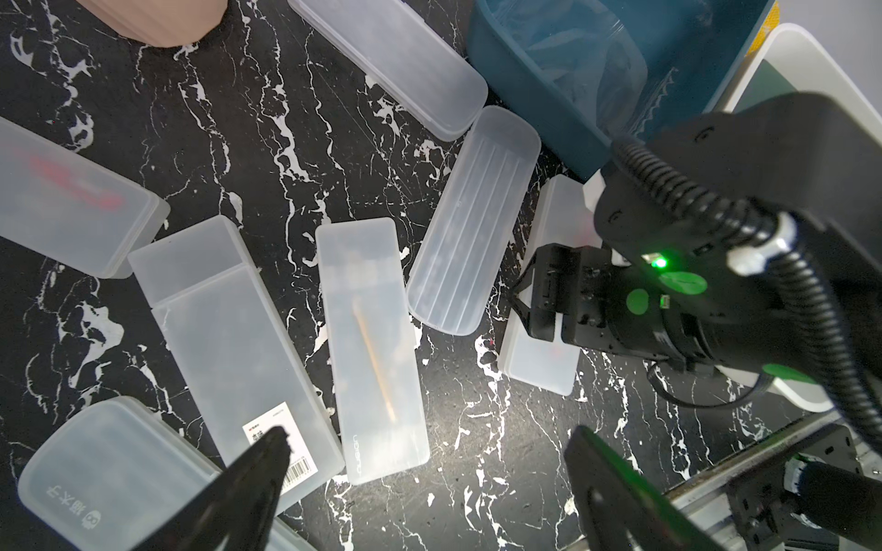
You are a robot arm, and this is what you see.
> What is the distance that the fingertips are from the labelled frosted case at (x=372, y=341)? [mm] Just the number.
169
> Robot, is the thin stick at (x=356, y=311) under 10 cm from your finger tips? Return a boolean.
false
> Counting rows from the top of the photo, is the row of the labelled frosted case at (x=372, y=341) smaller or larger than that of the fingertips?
smaller
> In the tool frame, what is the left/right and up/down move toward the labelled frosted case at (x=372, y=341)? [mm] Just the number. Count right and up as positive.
[-49, -78]
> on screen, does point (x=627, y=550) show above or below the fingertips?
below
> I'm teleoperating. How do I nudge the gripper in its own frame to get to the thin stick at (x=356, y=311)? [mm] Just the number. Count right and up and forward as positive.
[-61, -56, 150]
